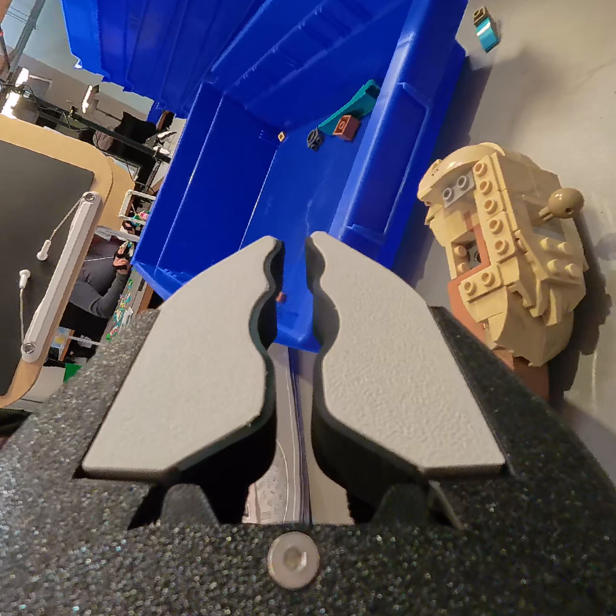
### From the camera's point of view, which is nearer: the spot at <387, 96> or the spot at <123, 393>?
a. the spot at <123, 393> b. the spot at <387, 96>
a

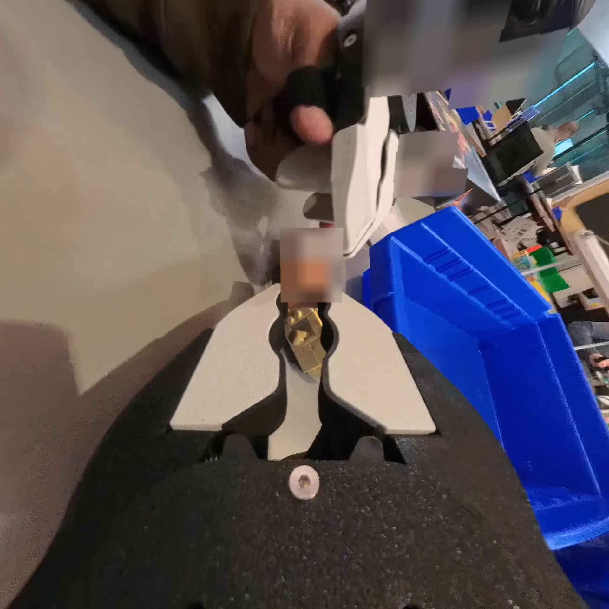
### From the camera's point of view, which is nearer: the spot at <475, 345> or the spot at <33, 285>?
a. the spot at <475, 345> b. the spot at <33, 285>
b

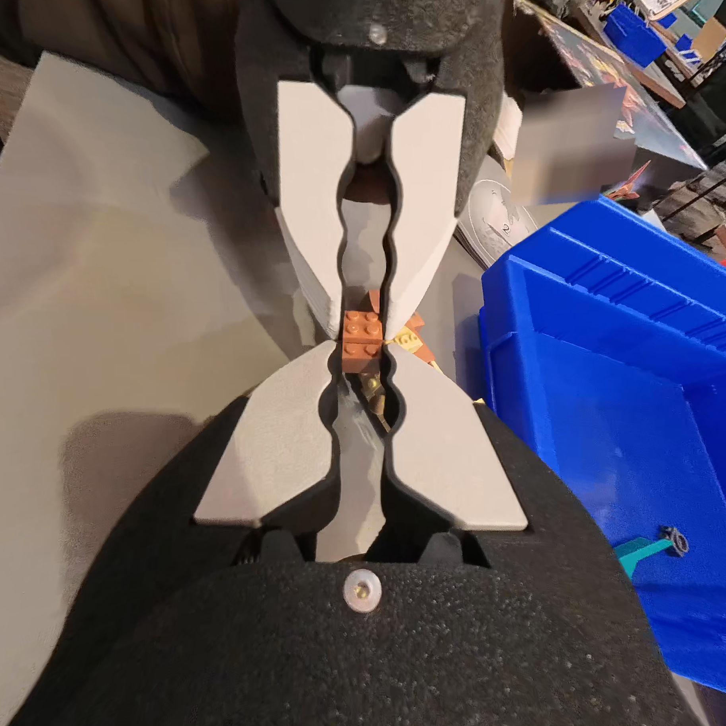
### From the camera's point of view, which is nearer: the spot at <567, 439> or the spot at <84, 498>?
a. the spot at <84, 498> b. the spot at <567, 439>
a

